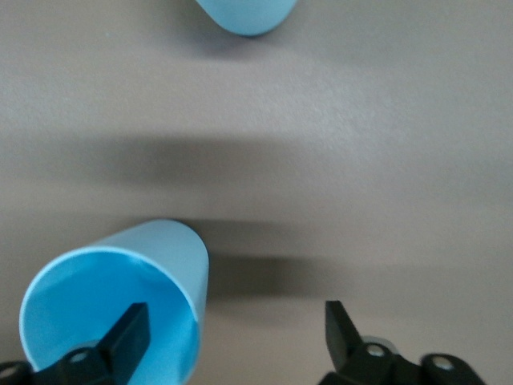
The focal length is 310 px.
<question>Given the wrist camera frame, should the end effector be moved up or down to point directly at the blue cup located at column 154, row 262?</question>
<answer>up</answer>
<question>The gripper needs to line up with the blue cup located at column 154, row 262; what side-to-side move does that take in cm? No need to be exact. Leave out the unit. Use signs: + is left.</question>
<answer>+3</answer>
